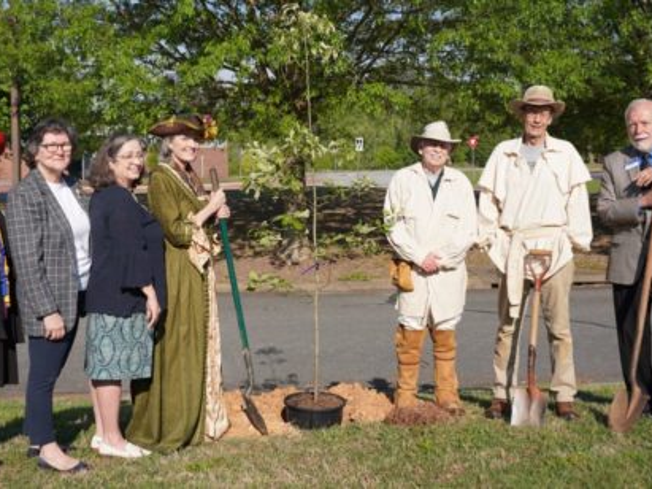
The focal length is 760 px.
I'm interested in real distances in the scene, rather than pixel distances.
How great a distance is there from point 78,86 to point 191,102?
2197 mm

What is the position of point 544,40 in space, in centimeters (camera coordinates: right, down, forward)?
(377, -351, 1327)

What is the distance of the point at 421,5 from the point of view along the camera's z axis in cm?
1321

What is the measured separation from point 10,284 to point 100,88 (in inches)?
416

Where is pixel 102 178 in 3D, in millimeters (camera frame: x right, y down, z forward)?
(-1260, -371, 4277)

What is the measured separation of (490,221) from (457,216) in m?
0.23

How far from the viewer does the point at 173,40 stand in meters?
13.2

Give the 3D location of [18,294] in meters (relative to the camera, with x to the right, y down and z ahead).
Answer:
(-1.66, 0.27, 4.08)

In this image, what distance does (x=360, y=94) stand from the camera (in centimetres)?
1299

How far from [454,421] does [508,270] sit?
1.05 metres

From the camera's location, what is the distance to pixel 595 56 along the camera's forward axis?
14378 millimetres

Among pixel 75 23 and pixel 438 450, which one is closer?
pixel 438 450

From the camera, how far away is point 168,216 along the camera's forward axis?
14.5 ft

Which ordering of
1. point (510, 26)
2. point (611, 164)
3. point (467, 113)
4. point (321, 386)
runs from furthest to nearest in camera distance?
point (467, 113) → point (510, 26) → point (321, 386) → point (611, 164)

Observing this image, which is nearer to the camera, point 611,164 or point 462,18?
point 611,164

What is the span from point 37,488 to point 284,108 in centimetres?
1009

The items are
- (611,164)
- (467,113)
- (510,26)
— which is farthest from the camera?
(467,113)

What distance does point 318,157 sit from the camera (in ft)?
16.4

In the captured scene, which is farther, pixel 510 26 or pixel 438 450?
pixel 510 26

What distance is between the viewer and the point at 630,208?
15.2 ft

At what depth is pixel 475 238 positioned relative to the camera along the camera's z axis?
512cm

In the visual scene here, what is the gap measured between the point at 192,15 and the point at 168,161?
8.21m

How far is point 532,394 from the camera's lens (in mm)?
4938
